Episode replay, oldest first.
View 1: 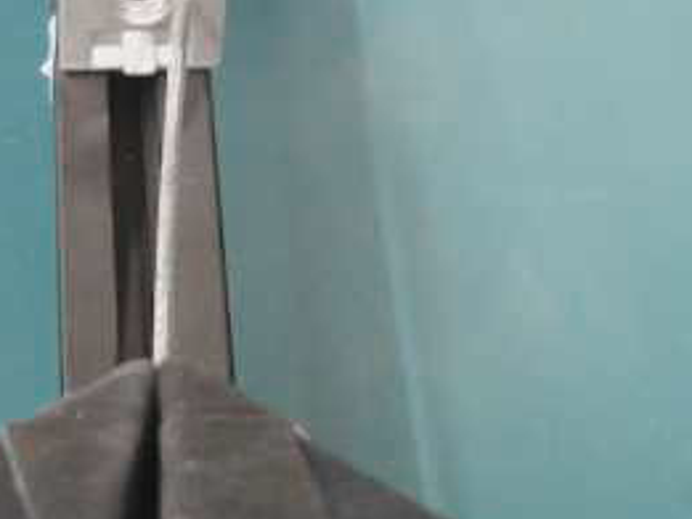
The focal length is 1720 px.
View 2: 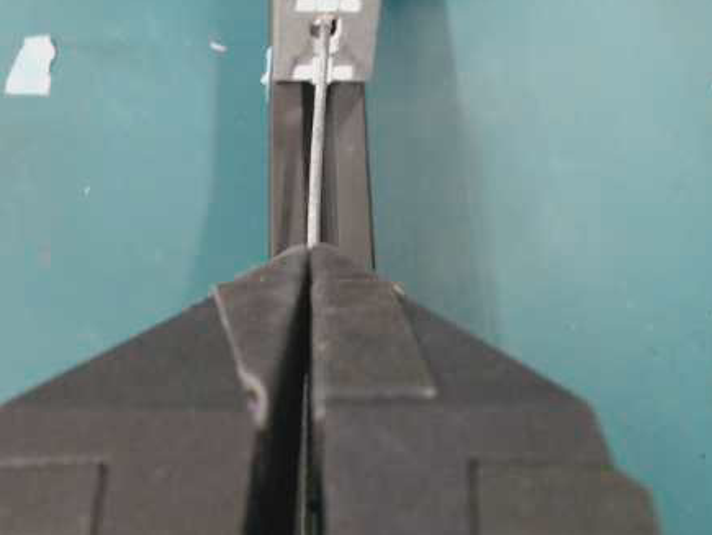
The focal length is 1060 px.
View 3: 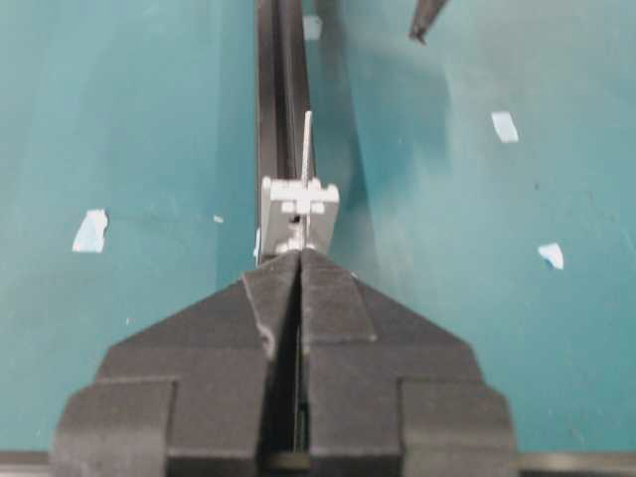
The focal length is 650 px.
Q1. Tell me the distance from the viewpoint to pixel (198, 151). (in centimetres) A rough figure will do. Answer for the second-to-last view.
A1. 25

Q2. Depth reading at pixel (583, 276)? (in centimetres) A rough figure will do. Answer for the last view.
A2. 25

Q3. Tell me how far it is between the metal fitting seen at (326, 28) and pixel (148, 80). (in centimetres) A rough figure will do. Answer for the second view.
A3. 8

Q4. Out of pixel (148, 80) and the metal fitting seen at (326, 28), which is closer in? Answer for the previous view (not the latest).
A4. metal fitting seen at (326, 28)

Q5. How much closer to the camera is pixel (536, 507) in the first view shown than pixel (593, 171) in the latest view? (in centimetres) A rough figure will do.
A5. 6

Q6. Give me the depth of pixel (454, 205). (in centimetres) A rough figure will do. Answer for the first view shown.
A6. 26

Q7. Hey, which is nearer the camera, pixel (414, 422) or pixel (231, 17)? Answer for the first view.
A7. pixel (414, 422)

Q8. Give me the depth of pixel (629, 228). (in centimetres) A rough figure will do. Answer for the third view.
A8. 27

